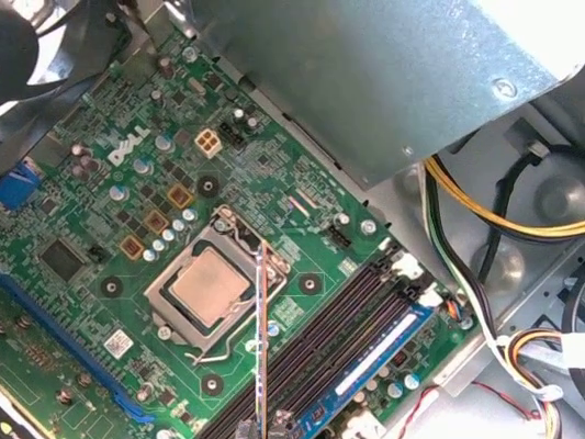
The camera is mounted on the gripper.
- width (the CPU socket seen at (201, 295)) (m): 0.047
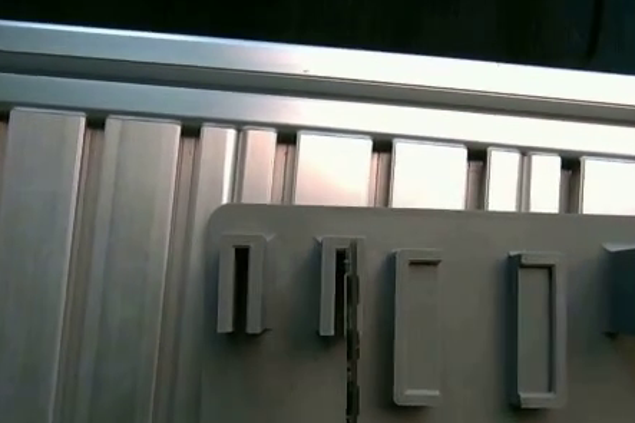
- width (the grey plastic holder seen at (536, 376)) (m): 0.020
